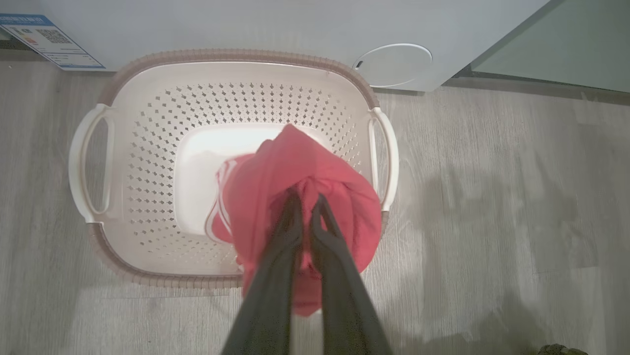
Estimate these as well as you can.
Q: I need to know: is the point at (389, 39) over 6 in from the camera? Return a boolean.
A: true
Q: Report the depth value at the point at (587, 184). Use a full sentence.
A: In this image, the depth of the point at (587, 184) is roughly 20.4 in.
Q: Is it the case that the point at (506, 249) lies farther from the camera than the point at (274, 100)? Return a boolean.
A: true
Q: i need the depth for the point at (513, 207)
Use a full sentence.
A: The camera is separated from the point at (513, 207) by 18.8 in.
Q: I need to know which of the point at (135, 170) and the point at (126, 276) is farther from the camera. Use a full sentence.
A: Measured from the camera, the farther of the point at (135, 170) and the point at (126, 276) is the point at (135, 170).
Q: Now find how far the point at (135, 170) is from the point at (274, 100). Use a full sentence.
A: The distance of the point at (274, 100) from the point at (135, 170) is about 8.2 in.
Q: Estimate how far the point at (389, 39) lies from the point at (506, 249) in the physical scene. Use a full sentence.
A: The distance from the point at (506, 249) to the point at (389, 39) is 17.7 in.
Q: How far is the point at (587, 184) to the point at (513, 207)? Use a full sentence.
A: The point at (513, 207) lies at a distance from the point at (587, 184) of about 8.9 in.
